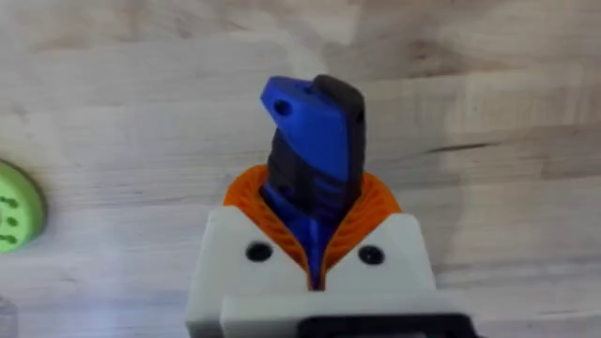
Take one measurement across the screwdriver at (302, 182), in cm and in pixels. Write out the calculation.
Real span: about 5.0 cm
Edge pixels: (264, 183), (361, 182)
Span in the image = sqrt((361 - 264)^2 + (183 - 182)^2) = 97 px
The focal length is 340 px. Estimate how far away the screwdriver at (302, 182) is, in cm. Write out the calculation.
Distance from the camera = focal length * real span / span in the image = 340 * 5.0 / 97 = 17.5 cm
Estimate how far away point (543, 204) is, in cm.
29.3
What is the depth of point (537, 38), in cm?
25.2
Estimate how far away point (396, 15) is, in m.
0.249
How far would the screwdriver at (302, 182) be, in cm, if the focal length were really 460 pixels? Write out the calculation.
Distance from the camera = focal length * real span / span in the image = 460 * 5.0 / 97 = 23.7 cm
